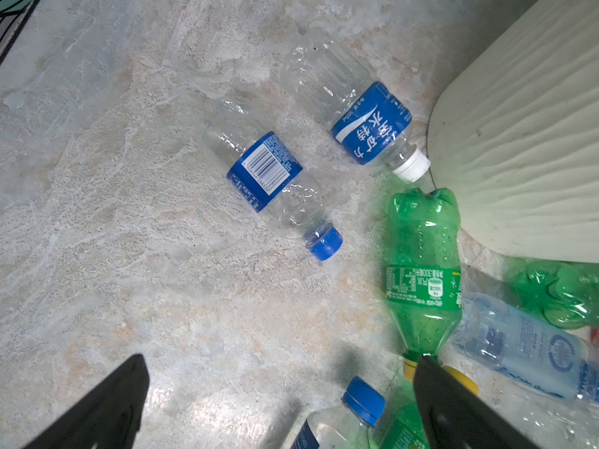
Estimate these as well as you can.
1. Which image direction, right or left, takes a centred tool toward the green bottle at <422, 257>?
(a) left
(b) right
b
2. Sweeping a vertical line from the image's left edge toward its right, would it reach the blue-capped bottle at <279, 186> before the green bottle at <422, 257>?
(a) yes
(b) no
a
